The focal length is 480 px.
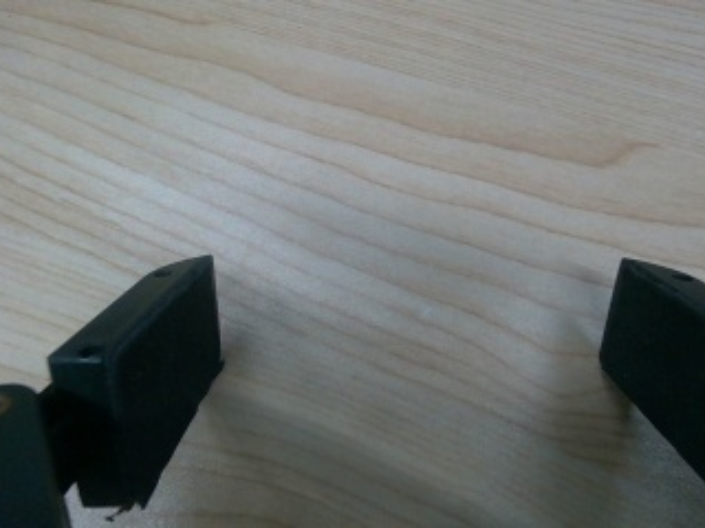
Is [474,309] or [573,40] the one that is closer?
[474,309]

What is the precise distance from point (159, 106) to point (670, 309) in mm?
133

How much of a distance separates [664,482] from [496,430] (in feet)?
0.106

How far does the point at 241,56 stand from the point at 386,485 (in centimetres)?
12.5

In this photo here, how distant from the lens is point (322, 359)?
102mm

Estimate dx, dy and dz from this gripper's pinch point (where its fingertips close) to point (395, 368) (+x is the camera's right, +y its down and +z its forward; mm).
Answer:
(-2, 16, -11)

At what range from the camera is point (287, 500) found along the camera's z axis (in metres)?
0.090

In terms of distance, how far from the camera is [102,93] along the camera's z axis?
0.457 ft

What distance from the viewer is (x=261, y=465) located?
0.093 m

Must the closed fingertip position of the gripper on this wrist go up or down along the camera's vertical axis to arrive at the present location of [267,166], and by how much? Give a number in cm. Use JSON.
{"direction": "up", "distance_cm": 3.2}

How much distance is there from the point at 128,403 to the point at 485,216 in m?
0.088

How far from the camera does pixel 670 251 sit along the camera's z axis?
0.112 meters

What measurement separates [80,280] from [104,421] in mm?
62

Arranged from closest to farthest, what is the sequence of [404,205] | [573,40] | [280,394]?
1. [280,394]
2. [404,205]
3. [573,40]

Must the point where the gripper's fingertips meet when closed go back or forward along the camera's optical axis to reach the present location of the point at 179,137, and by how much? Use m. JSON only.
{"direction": "forward", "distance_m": 0.019}

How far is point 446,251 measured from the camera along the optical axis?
11.3 cm

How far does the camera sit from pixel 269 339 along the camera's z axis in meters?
0.105

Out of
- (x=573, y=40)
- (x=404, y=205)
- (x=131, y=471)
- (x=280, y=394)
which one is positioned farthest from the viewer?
(x=573, y=40)

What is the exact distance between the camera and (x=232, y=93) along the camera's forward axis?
13.8 cm

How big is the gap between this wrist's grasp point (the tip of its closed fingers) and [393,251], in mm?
10

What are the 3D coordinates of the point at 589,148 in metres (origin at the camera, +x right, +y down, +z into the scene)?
(0.063, -0.031, 0.126)

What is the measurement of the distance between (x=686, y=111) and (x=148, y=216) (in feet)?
0.486

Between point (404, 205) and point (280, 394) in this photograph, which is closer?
point (280, 394)

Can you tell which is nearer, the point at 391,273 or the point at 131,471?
the point at 131,471

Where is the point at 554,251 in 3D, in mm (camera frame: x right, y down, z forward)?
(48, -3, 113)

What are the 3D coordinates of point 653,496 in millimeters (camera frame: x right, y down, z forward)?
(57, 44, 89)

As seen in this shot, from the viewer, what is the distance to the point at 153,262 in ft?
0.374
